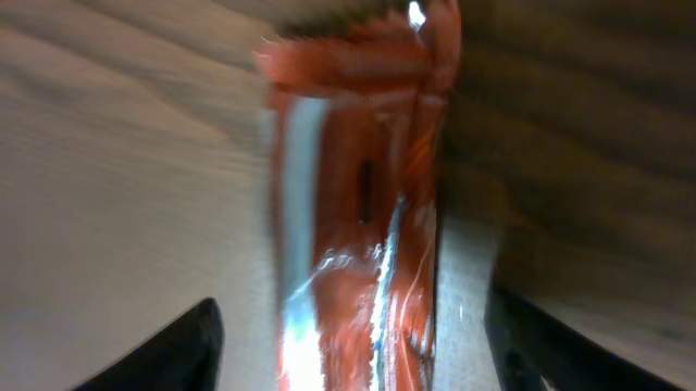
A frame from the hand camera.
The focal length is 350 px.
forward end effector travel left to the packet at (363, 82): 1.7 centimeters
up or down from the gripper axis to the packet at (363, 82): up
